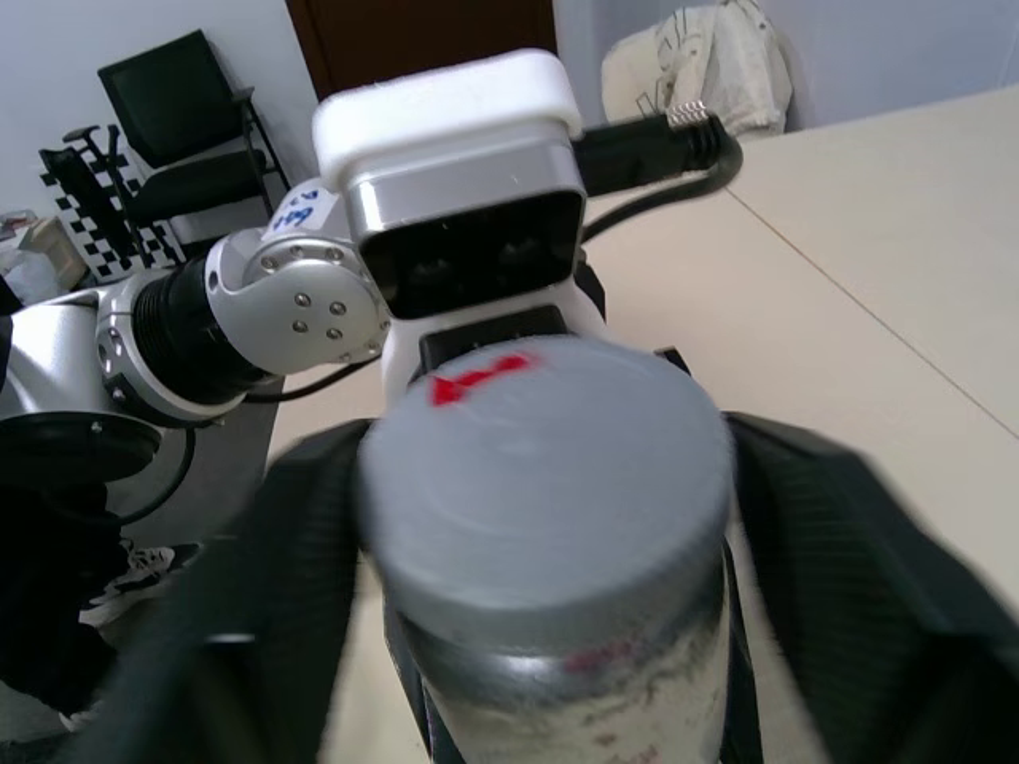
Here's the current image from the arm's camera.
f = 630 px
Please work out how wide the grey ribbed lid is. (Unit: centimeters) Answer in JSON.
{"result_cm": 4.6}

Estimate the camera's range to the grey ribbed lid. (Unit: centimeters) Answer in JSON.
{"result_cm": 7.4}

